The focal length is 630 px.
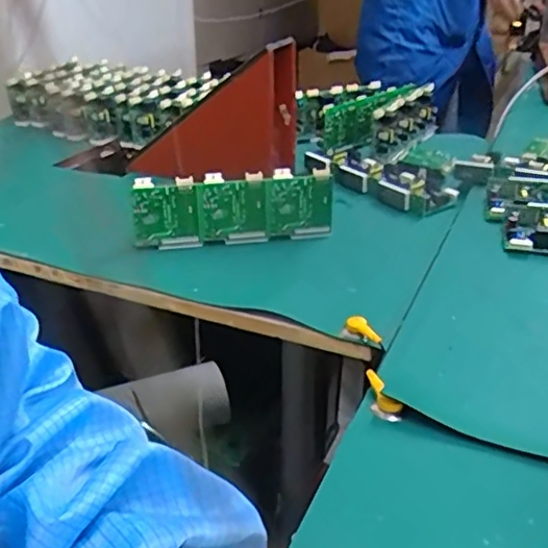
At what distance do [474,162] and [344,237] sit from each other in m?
0.20

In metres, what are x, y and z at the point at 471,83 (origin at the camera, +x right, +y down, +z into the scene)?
(0.567, -0.546, 1.801)

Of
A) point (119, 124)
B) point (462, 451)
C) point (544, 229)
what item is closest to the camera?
point (462, 451)

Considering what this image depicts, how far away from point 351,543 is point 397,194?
507mm

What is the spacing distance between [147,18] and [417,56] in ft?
2.29

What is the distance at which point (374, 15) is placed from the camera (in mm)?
1568

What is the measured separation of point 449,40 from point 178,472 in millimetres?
1532

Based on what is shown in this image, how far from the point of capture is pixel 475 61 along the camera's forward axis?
174.4 centimetres

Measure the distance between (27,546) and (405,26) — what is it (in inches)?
61.12

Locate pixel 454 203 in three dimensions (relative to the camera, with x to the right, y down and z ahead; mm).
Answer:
(214, -84, 745)

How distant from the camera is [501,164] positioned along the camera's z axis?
779 mm

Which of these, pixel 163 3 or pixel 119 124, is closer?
pixel 119 124

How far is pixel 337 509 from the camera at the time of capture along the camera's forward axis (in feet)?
1.13

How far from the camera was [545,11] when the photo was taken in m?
1.45

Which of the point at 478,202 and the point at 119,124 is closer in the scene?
the point at 478,202

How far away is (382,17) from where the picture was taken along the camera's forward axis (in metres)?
1.55

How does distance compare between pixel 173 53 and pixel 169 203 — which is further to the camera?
pixel 173 53

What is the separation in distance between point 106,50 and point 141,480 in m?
1.54

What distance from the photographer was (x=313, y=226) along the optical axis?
2.212 feet

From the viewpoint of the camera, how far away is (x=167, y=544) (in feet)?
0.83

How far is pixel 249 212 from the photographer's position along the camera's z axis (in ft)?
2.16

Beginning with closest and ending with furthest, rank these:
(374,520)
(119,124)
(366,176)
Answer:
1. (374,520)
2. (366,176)
3. (119,124)

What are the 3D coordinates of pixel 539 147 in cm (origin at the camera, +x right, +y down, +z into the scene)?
(34.7, -16.6, 82.2)
